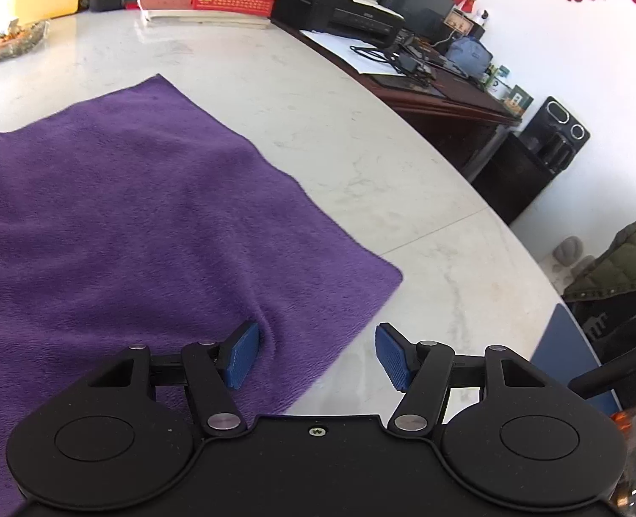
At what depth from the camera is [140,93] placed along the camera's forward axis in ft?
0.88

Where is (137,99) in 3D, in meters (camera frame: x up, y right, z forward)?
(0.164, -0.186, 0.260)

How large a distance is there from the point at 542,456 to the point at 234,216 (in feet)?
0.70

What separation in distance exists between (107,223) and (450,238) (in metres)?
0.29

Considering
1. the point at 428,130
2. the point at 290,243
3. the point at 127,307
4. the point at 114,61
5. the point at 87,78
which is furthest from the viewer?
the point at 428,130

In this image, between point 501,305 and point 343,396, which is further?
point 501,305

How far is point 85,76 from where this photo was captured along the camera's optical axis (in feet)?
0.87

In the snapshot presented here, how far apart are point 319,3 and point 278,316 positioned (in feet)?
2.71

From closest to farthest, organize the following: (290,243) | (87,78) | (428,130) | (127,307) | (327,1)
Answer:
(127,307)
(290,243)
(87,78)
(327,1)
(428,130)

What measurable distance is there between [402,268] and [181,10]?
60.4 centimetres

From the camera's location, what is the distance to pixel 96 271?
0.15 m

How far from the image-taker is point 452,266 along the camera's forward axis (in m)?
0.27

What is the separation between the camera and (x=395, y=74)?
0.69 m

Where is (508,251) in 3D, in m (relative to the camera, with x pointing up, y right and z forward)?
(0.009, 0.226, 0.328)

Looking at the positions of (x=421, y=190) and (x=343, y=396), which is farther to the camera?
(x=421, y=190)

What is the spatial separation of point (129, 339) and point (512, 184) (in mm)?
1632

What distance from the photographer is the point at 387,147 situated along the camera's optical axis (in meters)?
0.36

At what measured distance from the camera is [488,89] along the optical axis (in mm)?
1320

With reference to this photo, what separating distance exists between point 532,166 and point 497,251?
50.41 inches

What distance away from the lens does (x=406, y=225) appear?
0.919ft

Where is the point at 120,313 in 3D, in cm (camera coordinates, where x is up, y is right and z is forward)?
(-3.0, -10.5, 14.5)

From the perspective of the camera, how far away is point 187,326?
15.7 centimetres
